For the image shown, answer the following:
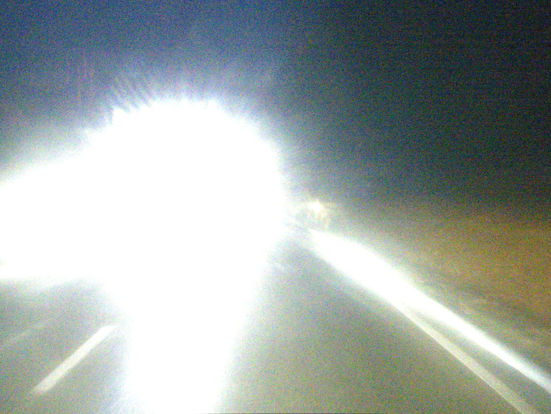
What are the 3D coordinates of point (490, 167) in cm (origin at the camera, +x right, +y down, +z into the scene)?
(577, -106, 3159)

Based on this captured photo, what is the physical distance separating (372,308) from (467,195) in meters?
17.4

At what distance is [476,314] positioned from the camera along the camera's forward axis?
13.4 meters

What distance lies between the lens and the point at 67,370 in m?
9.86

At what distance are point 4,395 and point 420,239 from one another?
64.3 ft

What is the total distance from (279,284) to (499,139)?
45.0ft

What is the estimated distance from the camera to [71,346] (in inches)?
437

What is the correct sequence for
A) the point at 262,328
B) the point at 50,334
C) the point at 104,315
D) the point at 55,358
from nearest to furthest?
the point at 55,358, the point at 50,334, the point at 262,328, the point at 104,315

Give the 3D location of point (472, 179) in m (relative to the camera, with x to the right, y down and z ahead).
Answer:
(6.15, -0.84, 36.67)

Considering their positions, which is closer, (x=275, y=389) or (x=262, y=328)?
(x=275, y=389)

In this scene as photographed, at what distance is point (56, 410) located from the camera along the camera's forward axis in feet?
26.7

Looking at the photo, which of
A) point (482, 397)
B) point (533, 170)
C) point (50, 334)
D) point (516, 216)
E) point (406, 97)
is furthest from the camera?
point (406, 97)

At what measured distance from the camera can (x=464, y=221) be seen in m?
25.9

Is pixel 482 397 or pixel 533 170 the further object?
pixel 533 170

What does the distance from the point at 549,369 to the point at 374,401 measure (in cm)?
175

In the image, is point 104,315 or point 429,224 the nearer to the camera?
point 104,315

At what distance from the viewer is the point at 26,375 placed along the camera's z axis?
30.7 feet

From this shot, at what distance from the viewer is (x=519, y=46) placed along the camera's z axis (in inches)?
1445

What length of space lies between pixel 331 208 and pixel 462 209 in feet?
69.3

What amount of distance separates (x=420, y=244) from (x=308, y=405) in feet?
61.3

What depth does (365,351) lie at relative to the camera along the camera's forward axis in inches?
438

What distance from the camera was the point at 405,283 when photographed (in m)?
18.5

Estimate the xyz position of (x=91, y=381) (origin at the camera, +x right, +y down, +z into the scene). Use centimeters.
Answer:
(-145, 136, 931)
